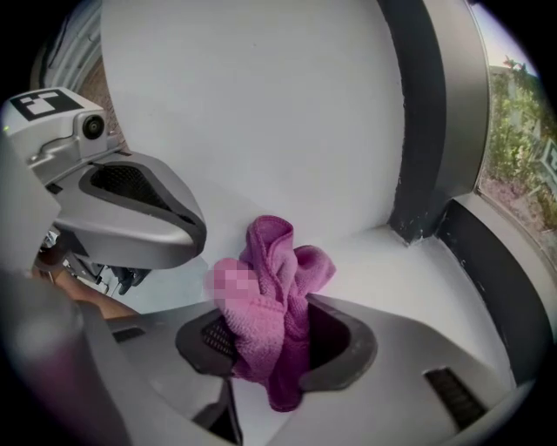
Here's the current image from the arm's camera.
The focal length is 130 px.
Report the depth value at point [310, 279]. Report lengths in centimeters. It's 9.7 centimeters away.
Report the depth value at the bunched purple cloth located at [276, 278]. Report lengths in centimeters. It's 7.6 centimeters away.
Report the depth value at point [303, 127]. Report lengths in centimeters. It's 8.5 centimeters away.
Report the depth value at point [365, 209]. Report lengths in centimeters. It's 12.9 centimeters away.
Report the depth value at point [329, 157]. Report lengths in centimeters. It's 9.8 centimeters away.
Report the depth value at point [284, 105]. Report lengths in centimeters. It's 7.5 centimeters away.
